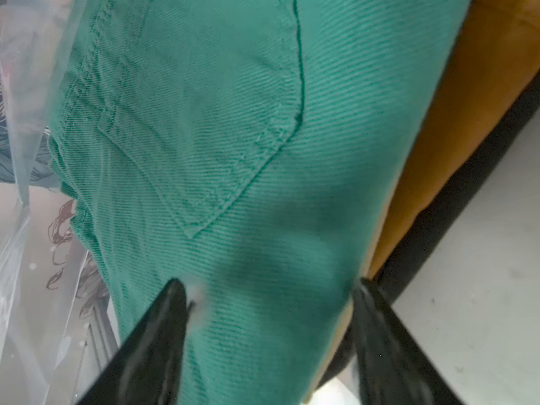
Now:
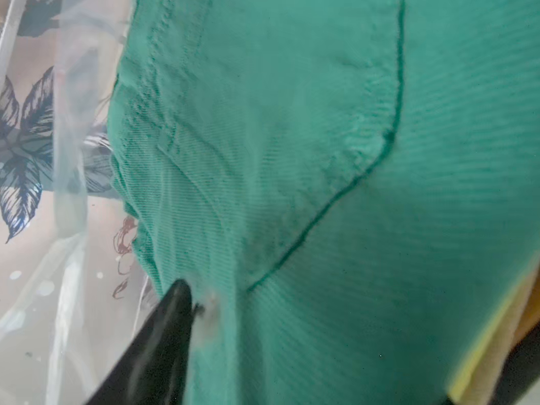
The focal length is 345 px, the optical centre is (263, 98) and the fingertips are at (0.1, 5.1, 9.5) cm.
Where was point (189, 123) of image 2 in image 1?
[128, 106]
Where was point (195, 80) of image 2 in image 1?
[135, 67]
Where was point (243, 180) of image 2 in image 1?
[177, 154]
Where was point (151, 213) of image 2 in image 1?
[90, 189]
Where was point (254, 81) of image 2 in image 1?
[189, 71]
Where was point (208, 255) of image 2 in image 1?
[144, 219]
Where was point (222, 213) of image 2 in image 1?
[157, 183]
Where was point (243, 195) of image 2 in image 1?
[178, 166]
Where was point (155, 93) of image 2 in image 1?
[96, 78]
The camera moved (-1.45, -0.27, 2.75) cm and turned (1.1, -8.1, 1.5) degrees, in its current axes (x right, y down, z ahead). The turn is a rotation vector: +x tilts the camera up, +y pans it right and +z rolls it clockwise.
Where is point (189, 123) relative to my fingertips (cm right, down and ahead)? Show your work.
In image 1: (128, 106)
Lens distortion: small
With the camera's turn undone = (128, 106) rotated by (-1.1, 8.1, -1.5) degrees = (182, 115)
Parallax in y = 115 - 123 = -8 px, too small to triangulate
Depth: about 15.1 cm
Right of the camera = (x - centre x) * depth / focal length = (189 - 263) * 15.1 / 345 = -3.2 cm
Down from the camera = (y - centre y) * depth / focal length = (123 - 98) * 15.1 / 345 = 1.1 cm
From the fingertips = (right, down, depth) - fingertips = (-3.2, 1.1, 15.1) - (0.1, 5.1, 9.5) = (-3.3, -4.0, 5.6) cm
Between the fingers? no
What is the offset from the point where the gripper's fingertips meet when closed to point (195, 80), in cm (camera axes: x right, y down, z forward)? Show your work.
In image 1: (135, 67)
Lens distortion: small
With the camera's turn undone = (135, 67) rotated by (-1.1, 8.1, -1.5) degrees = (188, 77)
Parallax in x = 188 - 195 = -7 px, too small to triangulate
Depth: about 15.2 cm
Right of the camera = (x - centre x) * depth / focal length = (195 - 263) * 15.2 / 345 = -3.0 cm
Down from the camera = (y - centre y) * depth / focal length = (80 - 98) * 15.2 / 345 = -0.8 cm
From the fingertips = (right, down, depth) - fingertips = (-3.0, -0.8, 15.2) - (0.1, 5.1, 9.5) = (-3.1, -5.9, 5.7) cm
Between the fingers? no
